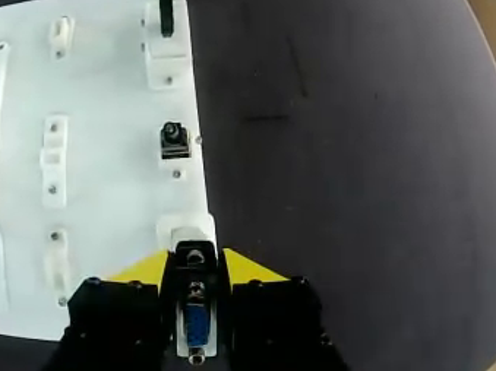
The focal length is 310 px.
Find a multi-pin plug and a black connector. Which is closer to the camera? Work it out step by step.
Multi-pin plug: at (193, 310), depth: about 9.4 cm
Black connector: at (176, 140), depth: about 17.3 cm
Depths: 9.4 < 17.3
Closer: multi-pin plug
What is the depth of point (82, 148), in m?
0.185
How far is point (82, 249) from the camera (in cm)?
16.9
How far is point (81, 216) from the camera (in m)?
0.174
